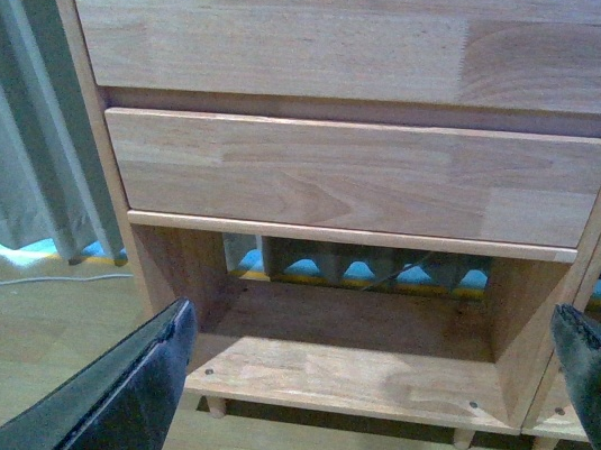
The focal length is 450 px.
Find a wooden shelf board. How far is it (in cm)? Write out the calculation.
Pixel: (381, 356)
Edges: (203, 332), (494, 368)
Apparent span = sqrt((494 - 203)**2 + (368 - 332)**2) = 293 px
True span ~ 51.9 cm
Depth = focal length * true span / apparent span = 450 * 51.9 / 293 = 79.7 cm
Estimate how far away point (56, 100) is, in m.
0.867
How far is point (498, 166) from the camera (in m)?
0.454
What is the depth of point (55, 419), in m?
0.064
